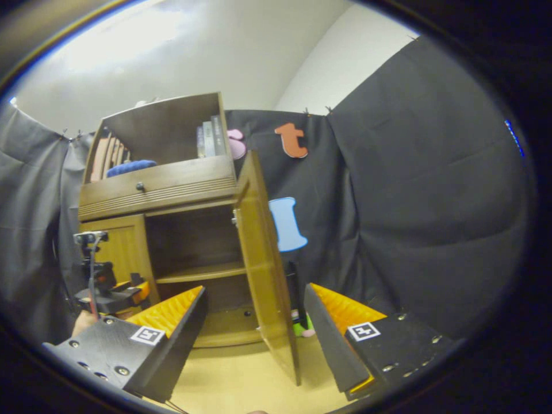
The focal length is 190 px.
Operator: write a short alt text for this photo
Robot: fisheye view of gripper jaws in front of a wooden cabinet with one door open.
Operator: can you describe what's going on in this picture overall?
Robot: a wooden cabinet stands in front of dark curtains, with one of its lower doors swung open to show shelves inside. the jaws of a gripper, with orange inner faces and black and white markers, reach in from the bottom, and another device with orange parts is on the left. books and something blue sit in the open top section, and colorful letter shapes hang on the curtain.
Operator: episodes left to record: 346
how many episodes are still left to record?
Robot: 346 episodes
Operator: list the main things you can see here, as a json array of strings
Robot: ["wooden cabinet", "open cabinet door", "books", "blue object on the top shelf", "orange letter t", "light blue letter i", "pink shape", "dark curtains", "gripper jaws with orange inner faces", "black and white markers", "device with orange parts on the left"]
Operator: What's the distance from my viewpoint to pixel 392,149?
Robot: About 32.0 inches from the camera.
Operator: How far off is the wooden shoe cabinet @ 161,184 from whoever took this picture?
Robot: 17.5 inches.
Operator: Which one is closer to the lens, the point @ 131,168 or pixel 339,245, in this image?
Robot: The point @ 131,168, it seems.
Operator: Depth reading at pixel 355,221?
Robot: Pixel 355,221 sits about 41.1 inches away.
